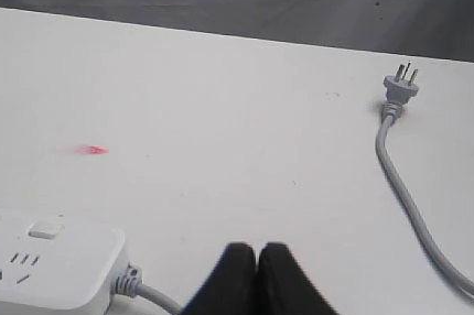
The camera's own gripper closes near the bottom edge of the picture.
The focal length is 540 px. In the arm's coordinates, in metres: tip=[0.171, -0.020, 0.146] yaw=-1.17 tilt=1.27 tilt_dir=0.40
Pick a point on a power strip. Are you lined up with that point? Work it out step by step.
Power strip: at (2, 269)
Going straight down, the gripper lands: below the image
Gap right in the image ≈ -0.130 m
Gap up in the image ≈ 0.127 m
Image right, in the arm's axes = (cos(yaw), sin(yaw)) = (cos(-1.17), sin(-1.17)) = (0.390, -0.921)
Image up, in the arm's axes = (-sin(yaw), cos(yaw)) = (0.921, 0.390)
Move = gap right · image right + gap up · image up = -0.130 · (0.390, -0.921) + 0.127 · (0.921, 0.390) = (0.066, 0.169) m
Goal = tip + move = (0.171, -0.020) + (0.066, 0.169) = (0.237, 0.149) m
Length of the move = √(0.066² + 0.169²) = 0.181 m
Lined up (within 0.02 m)? 0.181 ≥ 0.02, so no
